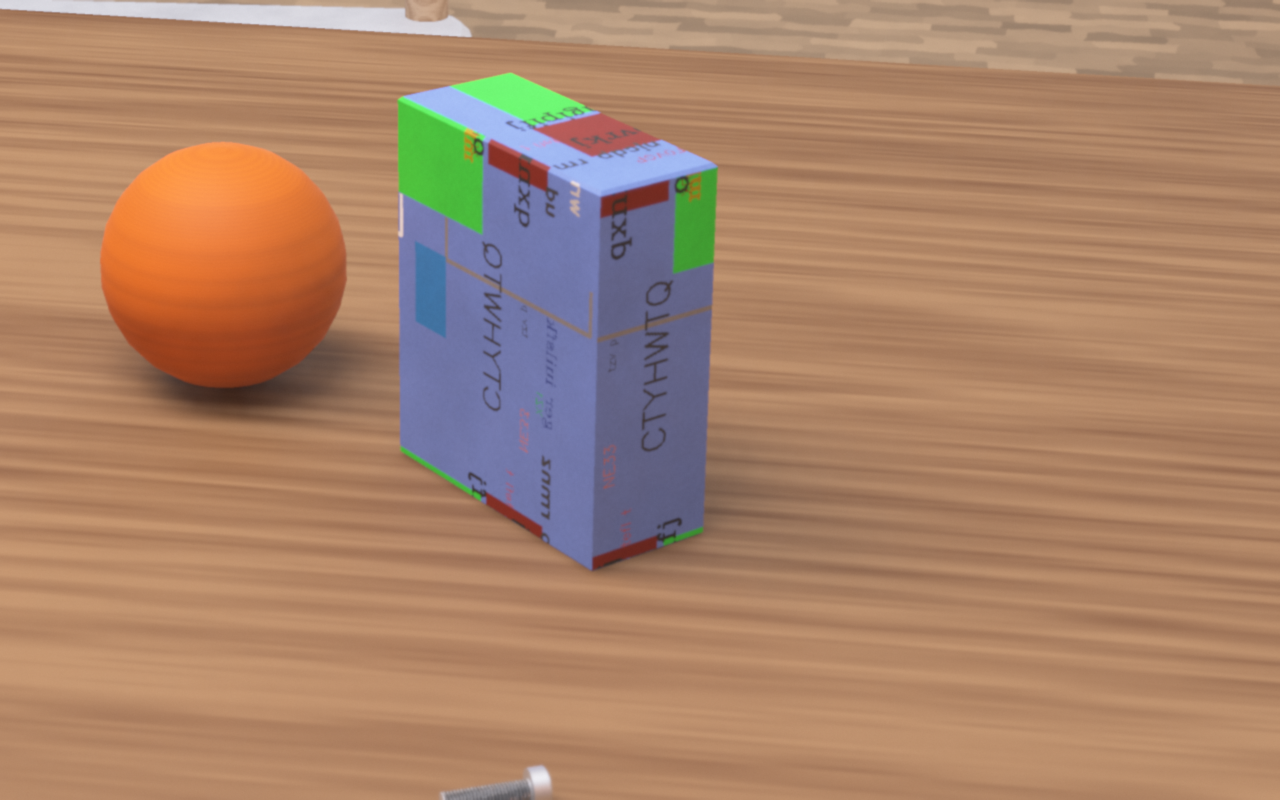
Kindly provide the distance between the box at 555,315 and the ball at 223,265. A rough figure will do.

0.10 m

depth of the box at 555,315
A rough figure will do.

0.60 m

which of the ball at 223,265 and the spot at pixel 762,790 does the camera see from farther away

the ball at 223,265

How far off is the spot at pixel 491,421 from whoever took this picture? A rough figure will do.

0.63 m

